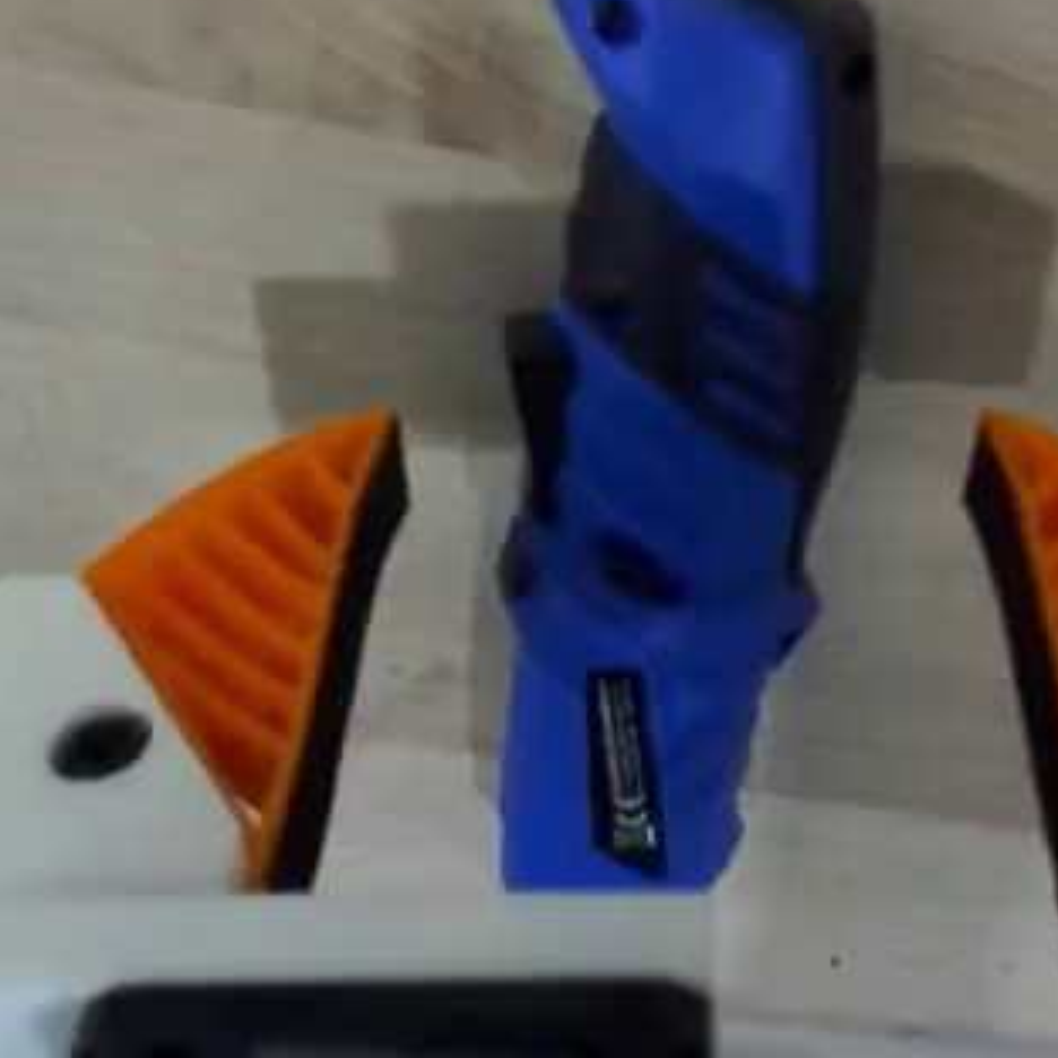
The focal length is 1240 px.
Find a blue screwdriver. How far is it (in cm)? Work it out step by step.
Location: (693, 347)
Opposite edges: (512, 379), (842, 423)
Size in pixels = √((842 - 512)² + (423 - 379)²) = 333 px
Physical size ≈ 5.4 cm
Distance = focal length · physical size / size in pixels = 1240 · 5.4 / 333 = 20.1 cm
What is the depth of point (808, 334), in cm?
18.8
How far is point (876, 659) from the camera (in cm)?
27.0
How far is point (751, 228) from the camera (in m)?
0.179
